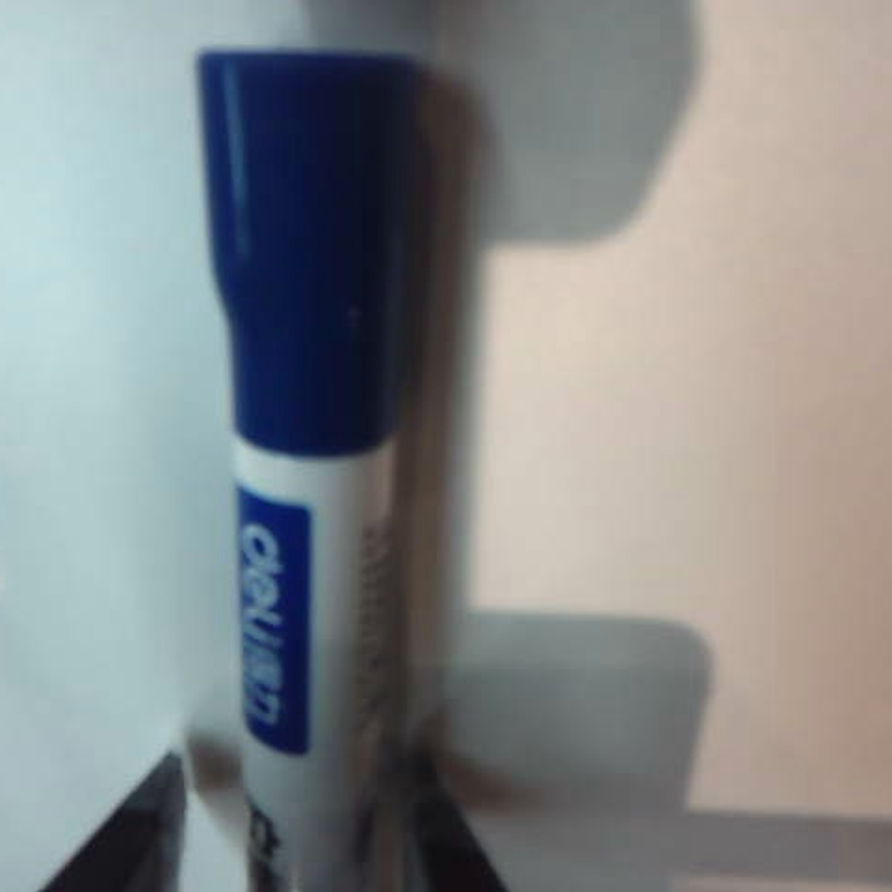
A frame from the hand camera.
Query: In the left-right direction, how far is the blue-capped marker near [309, 467] from the fingers?
Result: The side offset from the fingertips to the blue-capped marker near [309, 467] works out to 0.3 cm to the right.
Query: In the end effector frame, what up/down move lines me up with the blue-capped marker near [309, 467]?
Result: In the end effector frame, the vertical misalignment between the approach axis and the blue-capped marker near [309, 467] is 4.2 cm up.
Query: the depth at the blue-capped marker near [309, 467]?
Result: From where the picture was taken, the blue-capped marker near [309, 467] is about 7.3 cm away.
